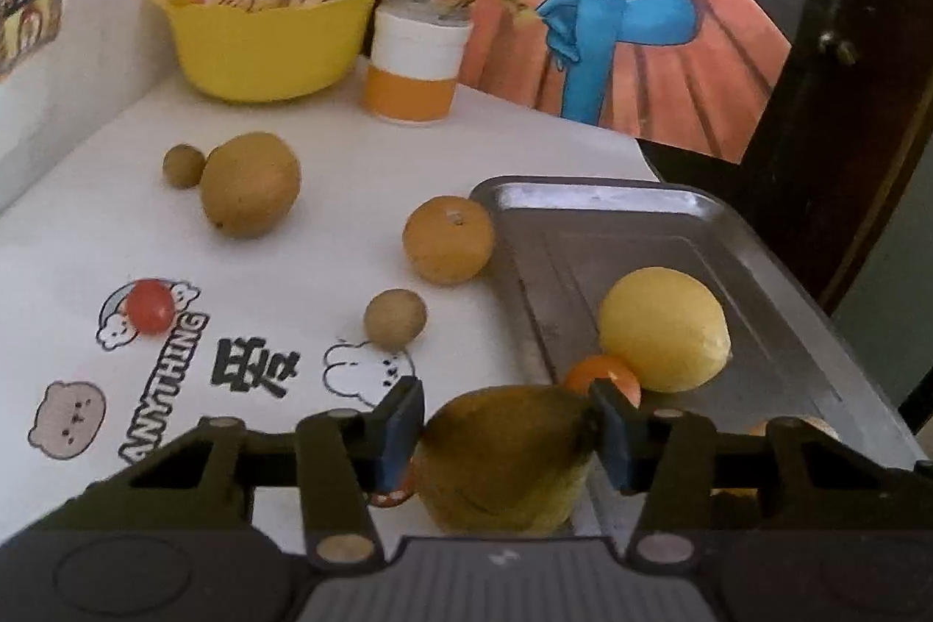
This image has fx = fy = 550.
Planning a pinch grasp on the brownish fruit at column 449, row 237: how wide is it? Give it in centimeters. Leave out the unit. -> 4.7
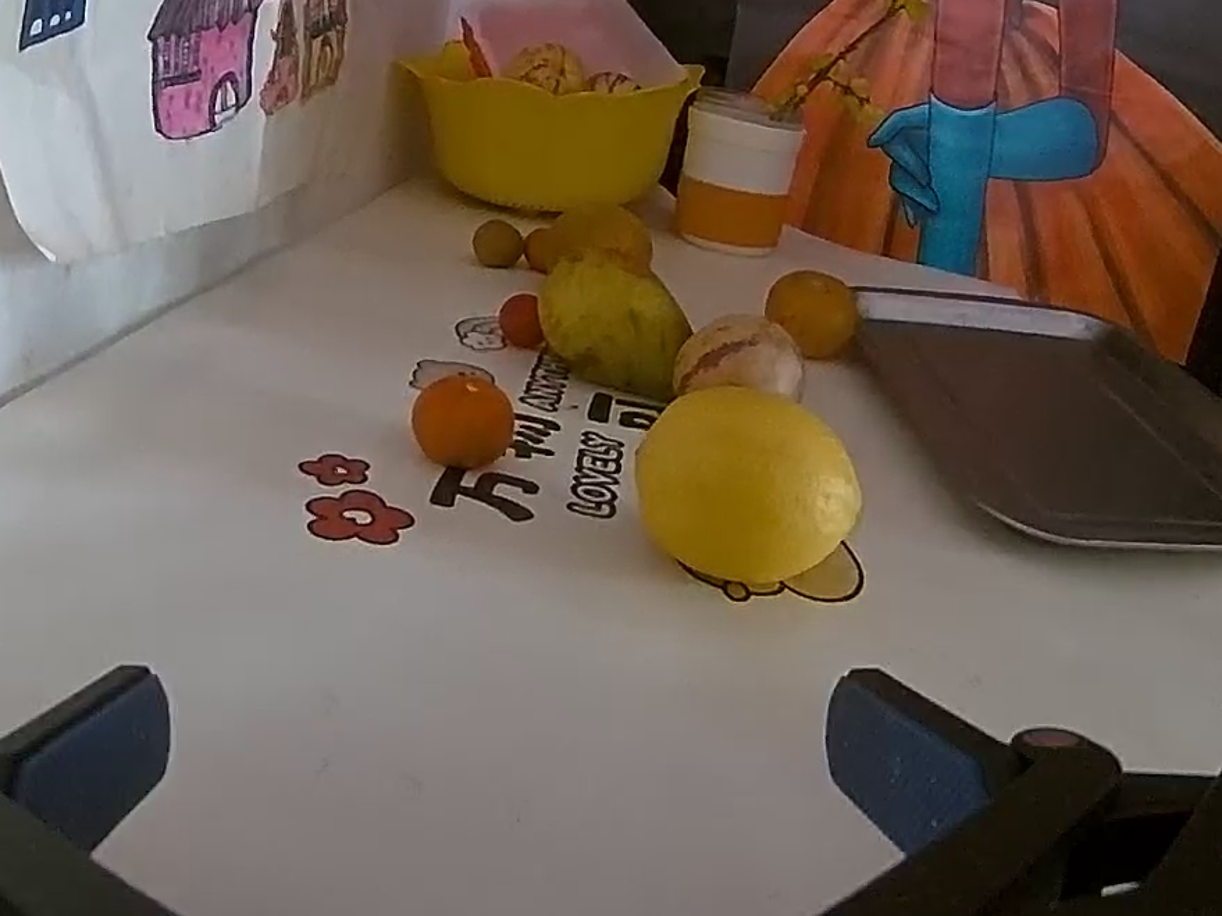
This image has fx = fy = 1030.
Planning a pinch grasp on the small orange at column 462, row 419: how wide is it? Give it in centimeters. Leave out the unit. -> 3.3
